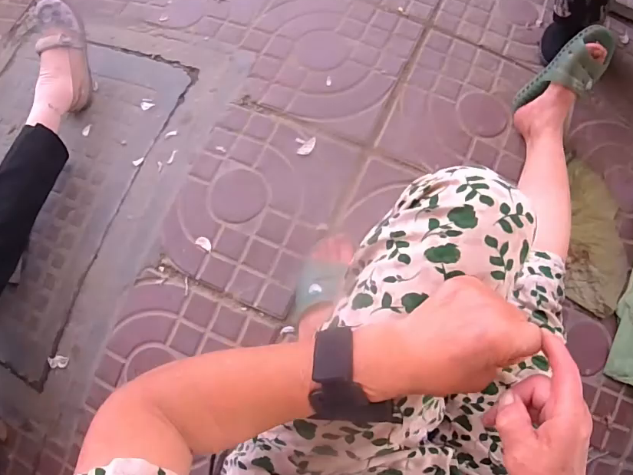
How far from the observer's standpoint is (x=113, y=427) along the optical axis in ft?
0.850

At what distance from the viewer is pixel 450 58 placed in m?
0.844

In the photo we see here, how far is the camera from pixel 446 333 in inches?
12.11

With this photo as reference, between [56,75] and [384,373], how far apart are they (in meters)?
0.772

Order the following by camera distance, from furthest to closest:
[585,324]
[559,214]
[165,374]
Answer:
[585,324] → [559,214] → [165,374]

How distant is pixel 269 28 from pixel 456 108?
0.387 meters

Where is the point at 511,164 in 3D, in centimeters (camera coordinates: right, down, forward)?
(33.9, -13.3, 77.5)

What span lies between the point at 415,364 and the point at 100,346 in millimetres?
586

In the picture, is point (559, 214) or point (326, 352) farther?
point (559, 214)

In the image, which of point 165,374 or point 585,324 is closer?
point 165,374

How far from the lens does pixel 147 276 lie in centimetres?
72.3

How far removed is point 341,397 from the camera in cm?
29.7

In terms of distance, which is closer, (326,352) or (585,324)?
(326,352)

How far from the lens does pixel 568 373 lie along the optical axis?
27.9 cm

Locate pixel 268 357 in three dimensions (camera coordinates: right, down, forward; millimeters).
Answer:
(-32, 80, 309)

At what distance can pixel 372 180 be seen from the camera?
760mm

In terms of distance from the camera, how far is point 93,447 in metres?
0.249

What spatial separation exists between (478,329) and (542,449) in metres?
0.094

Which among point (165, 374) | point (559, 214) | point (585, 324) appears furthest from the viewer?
point (585, 324)

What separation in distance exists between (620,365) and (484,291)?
22.02 inches

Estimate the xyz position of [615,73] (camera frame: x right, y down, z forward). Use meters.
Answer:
(0.659, -0.389, 0.867)

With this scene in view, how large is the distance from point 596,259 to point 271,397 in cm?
67.6

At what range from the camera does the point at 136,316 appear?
70.8 cm
